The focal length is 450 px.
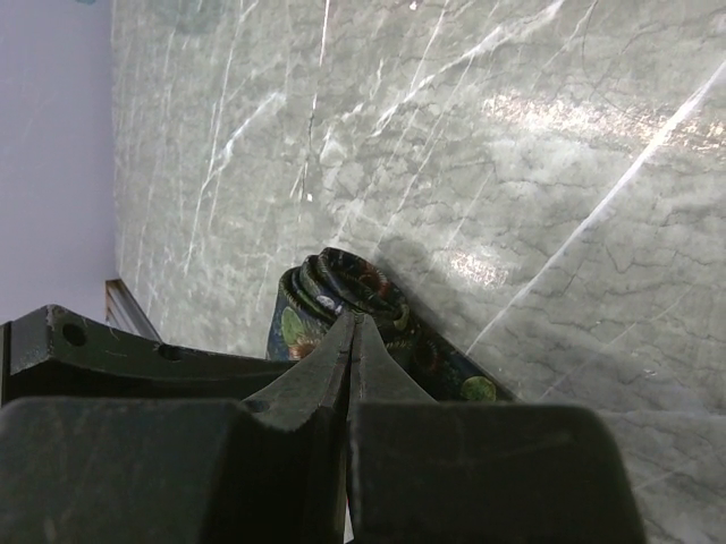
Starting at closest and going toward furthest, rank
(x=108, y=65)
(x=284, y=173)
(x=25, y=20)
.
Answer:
(x=284, y=173)
(x=25, y=20)
(x=108, y=65)

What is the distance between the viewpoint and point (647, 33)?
13.5 centimetres

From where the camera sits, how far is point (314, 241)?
0.279 m

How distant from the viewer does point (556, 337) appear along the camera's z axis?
6.55 inches

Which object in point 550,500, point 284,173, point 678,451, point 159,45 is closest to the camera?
point 550,500

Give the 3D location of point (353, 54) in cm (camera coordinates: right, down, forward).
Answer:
(-1.0, -11.4, 23.6)

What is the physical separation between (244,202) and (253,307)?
83mm

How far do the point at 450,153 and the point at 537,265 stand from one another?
0.204 ft

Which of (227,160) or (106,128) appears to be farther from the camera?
(106,128)

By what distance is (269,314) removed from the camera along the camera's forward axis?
332 millimetres

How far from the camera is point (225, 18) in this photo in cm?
34.1

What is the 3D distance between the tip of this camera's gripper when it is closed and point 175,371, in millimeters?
64

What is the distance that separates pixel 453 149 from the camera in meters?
0.194

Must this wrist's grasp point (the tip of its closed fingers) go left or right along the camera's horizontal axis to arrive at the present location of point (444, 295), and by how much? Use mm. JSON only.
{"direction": "right", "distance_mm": 39}

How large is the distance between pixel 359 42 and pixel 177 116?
0.913ft

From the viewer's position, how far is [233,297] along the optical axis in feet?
1.240

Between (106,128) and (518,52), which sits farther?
(106,128)

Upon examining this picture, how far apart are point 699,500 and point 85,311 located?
83.4 centimetres

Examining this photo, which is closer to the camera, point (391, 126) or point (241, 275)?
point (391, 126)

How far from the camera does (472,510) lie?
2.9 cm

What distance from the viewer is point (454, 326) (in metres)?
0.203

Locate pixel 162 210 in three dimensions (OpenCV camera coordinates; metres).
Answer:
(-0.233, -0.067, 0.497)

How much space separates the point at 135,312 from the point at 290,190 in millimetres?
459

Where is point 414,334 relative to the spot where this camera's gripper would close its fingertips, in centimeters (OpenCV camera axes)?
(2.6, 1.2, 6.1)

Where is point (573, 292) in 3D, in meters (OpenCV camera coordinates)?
(0.073, 0.008, 0.160)

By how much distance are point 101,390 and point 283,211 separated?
0.188m

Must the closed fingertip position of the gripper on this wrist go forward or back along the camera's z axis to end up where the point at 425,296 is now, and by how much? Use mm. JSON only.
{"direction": "forward", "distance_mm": 64}
